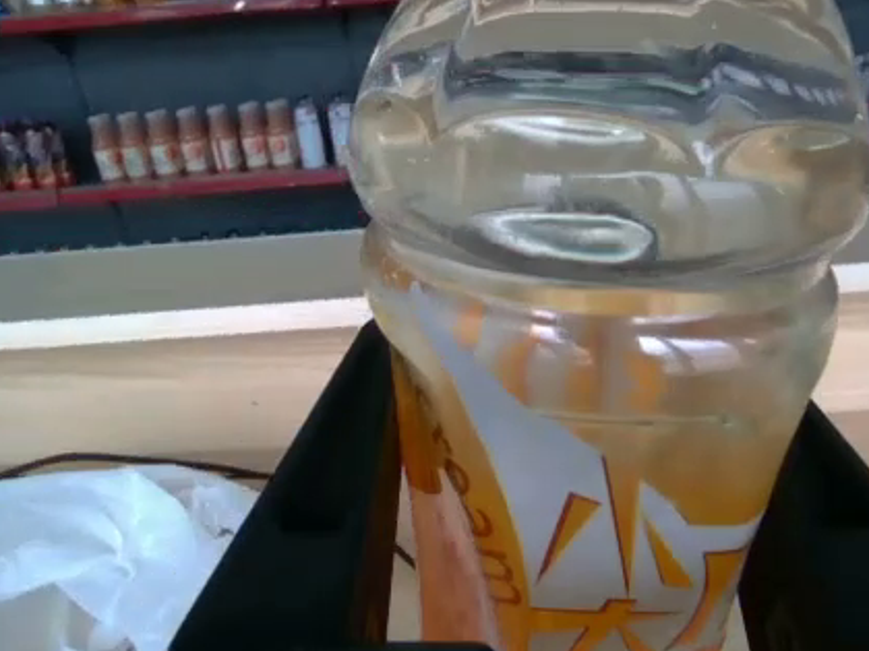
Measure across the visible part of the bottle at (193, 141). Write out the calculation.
Actual size ≈ 15.7 cm
Endpoints: (189, 107), (198, 175)
Size in the image = √((198 - 189)² + (175 - 107)²) = 69 px
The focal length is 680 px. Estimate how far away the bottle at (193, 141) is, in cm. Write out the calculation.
Distance = focal length × actual size / size in the image = 680 × 15.7 / 69 = 154.7 cm
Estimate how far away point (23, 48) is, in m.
1.55
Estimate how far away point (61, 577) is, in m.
0.39
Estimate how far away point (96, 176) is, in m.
1.64
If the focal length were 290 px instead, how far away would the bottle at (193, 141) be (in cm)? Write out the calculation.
Distance = focal length × actual size / size in the image = 290 × 15.7 / 69 = 66.0 cm
